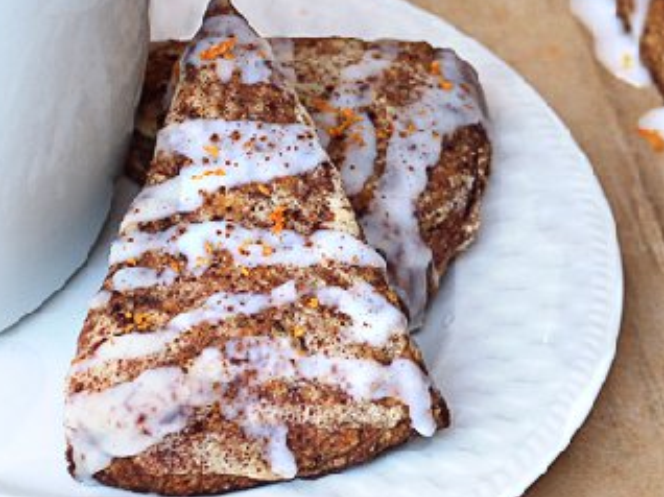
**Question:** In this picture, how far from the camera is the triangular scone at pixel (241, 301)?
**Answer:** 529 millimeters

